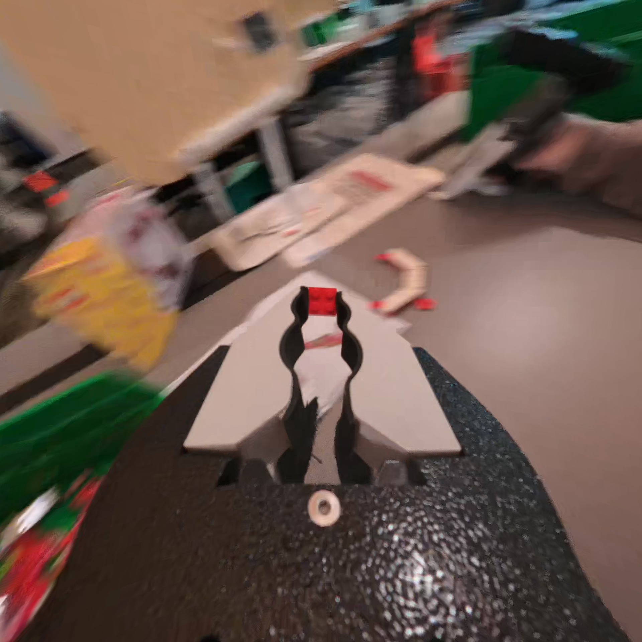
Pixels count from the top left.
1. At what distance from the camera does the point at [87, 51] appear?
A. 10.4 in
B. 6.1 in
A
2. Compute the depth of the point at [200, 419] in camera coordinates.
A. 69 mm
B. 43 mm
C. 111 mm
A
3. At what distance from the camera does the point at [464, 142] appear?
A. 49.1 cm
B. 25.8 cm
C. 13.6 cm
A
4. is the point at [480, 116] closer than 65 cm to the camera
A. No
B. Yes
B
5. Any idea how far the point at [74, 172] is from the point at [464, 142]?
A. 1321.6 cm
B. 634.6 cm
B
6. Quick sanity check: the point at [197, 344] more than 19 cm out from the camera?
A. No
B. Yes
B
